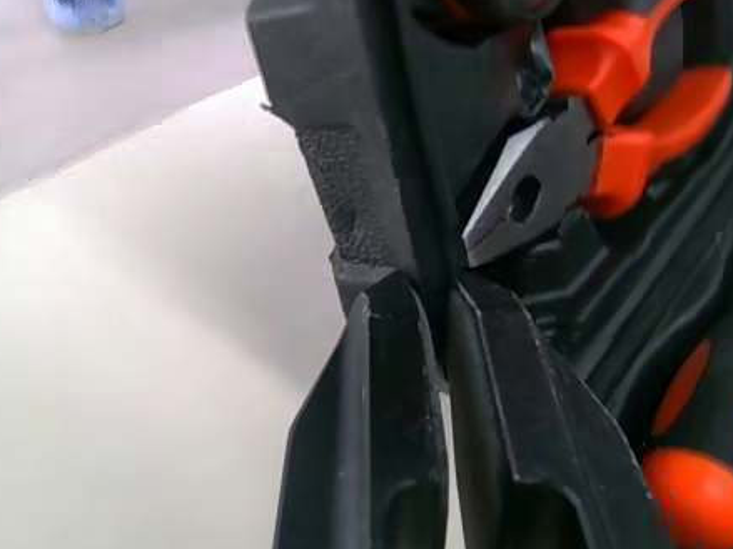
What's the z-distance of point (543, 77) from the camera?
121 mm

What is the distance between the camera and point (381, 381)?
70 mm

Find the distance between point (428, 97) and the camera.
90 mm

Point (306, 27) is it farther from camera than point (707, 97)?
No

